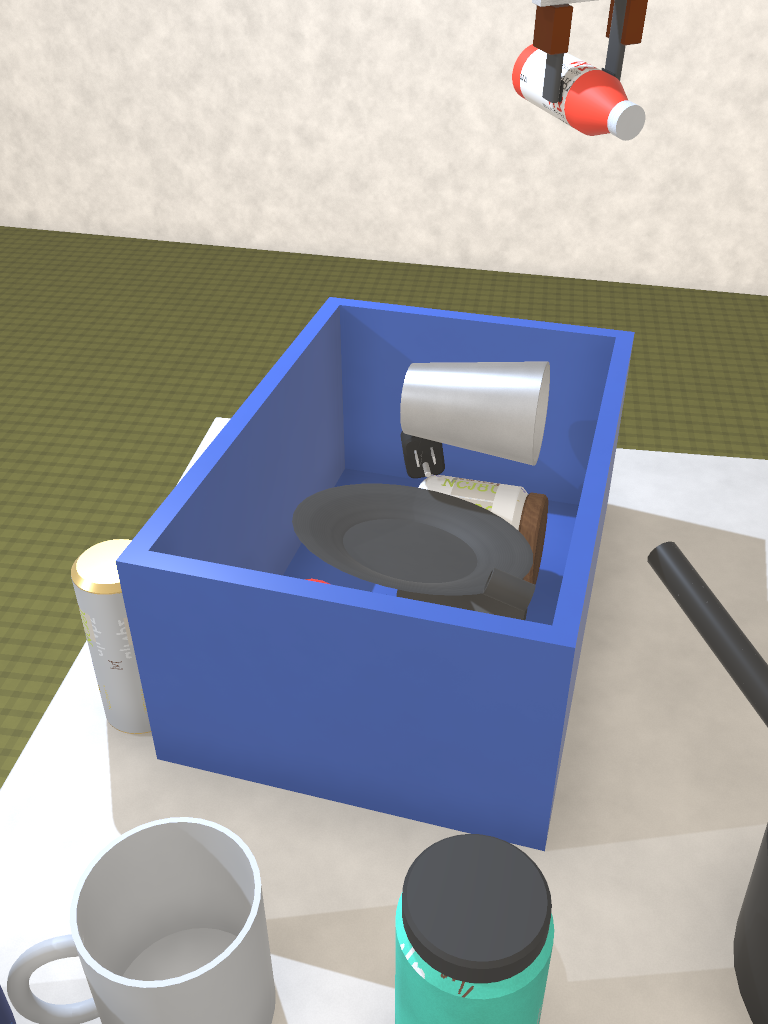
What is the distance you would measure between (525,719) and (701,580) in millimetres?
165

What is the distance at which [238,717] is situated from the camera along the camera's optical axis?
0.609 metres

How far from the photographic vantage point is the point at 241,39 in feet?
9.046

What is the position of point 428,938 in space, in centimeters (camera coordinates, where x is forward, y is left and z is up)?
(40.2, -1.8, -17.4)

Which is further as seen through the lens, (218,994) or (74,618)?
(74,618)

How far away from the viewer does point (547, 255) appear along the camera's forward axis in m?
2.896

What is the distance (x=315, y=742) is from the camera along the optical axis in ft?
1.975

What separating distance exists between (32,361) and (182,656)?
2110 mm

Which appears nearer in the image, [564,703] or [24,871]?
[564,703]

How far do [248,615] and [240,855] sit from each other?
129 mm

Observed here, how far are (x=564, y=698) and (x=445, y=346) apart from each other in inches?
15.61

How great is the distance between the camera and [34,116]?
304.3cm

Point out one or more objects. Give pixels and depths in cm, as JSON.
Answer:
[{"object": "mug", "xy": [162, 931], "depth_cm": 54.8}, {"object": "plug", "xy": [422, 456], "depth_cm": 76.6}]

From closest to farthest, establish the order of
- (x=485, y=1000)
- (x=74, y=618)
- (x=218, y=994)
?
(x=485, y=1000) → (x=218, y=994) → (x=74, y=618)

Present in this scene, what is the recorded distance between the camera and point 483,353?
829mm

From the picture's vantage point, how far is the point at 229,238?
122.73 inches

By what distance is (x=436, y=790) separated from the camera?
596 millimetres

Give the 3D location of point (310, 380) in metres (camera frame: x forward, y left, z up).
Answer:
(0.799, 0.060, 0.107)
